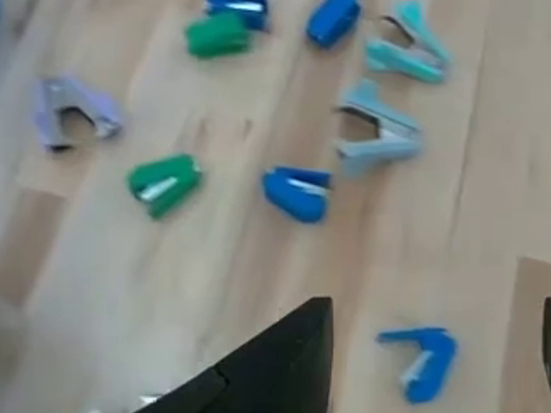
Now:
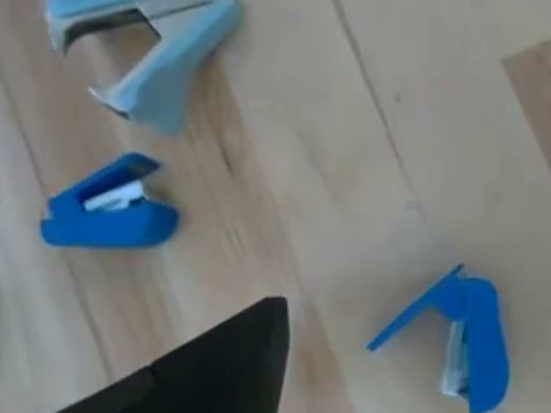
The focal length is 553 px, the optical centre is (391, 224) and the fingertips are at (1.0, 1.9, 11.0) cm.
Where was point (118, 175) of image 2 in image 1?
[315, 179]
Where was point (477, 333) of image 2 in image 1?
[436, 361]
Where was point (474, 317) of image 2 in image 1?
[439, 355]
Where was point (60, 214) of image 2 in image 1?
[276, 175]
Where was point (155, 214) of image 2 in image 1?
[317, 208]
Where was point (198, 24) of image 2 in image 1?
[399, 144]
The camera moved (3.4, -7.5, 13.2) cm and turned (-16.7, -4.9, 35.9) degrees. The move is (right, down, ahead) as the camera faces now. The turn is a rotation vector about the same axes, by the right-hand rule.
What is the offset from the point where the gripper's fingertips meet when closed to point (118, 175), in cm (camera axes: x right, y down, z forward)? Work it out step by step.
Match in image 1: (315, 179)
Lens distortion: small
With the camera's turn undone = (315, 179) rotated by (16.7, 4.9, -35.9) degrees = (294, 63)
Parallax in x = 294 - 118 = 176 px
Pixels from centre = 294 - 391 = -97 px
Depth = (focal length × move right - pixels from centre × move ahead) / parallax = (553 × 3.4 - (-97) × 13.2) / 176 = (1880.2 - (-1280.4)) / 176 = 3160.6 / 176 = 18.0 cm
Right of the camera = (x - centre x) × depth / focal length = (118 - 391) × 18.0 / 553 = -8.9 cm
Down from the camera = (y - centre y) × depth / focal length = (175 - 224) × 18.0 / 553 = -1.6 cm
From the fingertips = (right, down, depth) - fingertips = (-8.9, -1.6, 18.0) - (1.0, 1.9, 11.0) = (-9.9, -3.5, 7.0) cm
Would closing now pinch that exact spot? no
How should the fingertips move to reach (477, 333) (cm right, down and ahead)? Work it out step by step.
Match in image 1: (436, 361)
Lens distortion: small
With the camera's turn undone = (436, 361) rotated by (16.7, 4.9, -35.9) degrees = (503, 142)
Parallax in y = 142 - 333 = -191 px
Pixels from centre = 142 - 224 = -82 px
Depth = (focal length × move down - pixels from centre × move ahead) / parallax = (553 × (-7.5) - (-82) × 13.2) / (-191) = (-4147.5 - (-1082.4)) / (-191) = -3065.1 / (-191) = 16.0 cm
Right of the camera = (x - centre x) × depth / focal length = (477 - 391) × 16.0 / 553 = 2.5 cm
Down from the camera = (y - centre y) × depth / focal length = (333 - 224) × 16.0 / 553 = 3.2 cm
From the fingertips = (right, down, depth) - fingertips = (2.5, 3.2, 16.0) - (1.0, 1.9, 11.0) = (1.5, 1.3, 5.0) cm
Would closing now pinch that exact spot? no
